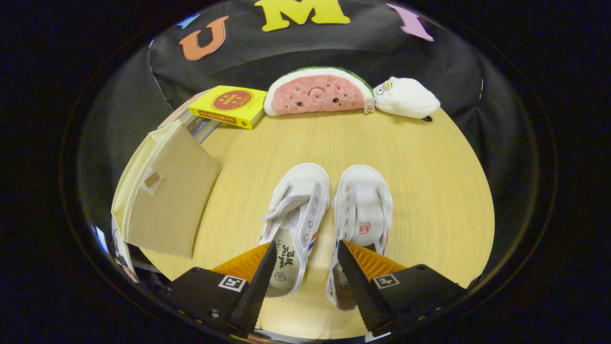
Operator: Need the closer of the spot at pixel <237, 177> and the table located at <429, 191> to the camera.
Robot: table located at <429, 191>
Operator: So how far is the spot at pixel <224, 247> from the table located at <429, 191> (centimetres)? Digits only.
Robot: 39.6
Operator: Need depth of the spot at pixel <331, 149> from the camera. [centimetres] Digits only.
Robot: 32.2
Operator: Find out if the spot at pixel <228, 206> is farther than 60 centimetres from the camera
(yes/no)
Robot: no
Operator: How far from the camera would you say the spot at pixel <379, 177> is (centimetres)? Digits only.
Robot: 20.3
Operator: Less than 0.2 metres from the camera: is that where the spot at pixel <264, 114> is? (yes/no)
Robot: no
